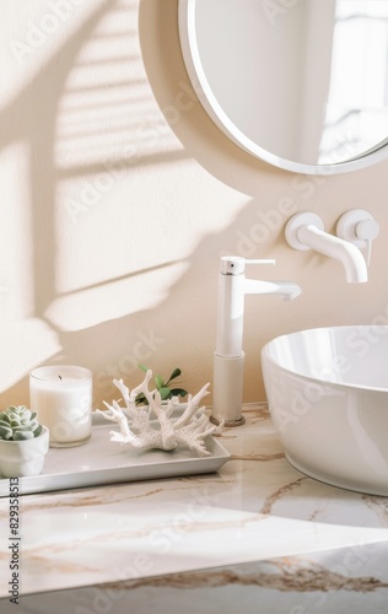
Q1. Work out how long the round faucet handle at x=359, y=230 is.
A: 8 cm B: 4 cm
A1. A

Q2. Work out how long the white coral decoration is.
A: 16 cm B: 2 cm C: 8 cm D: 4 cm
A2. A

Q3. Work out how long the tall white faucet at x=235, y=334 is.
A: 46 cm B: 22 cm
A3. B

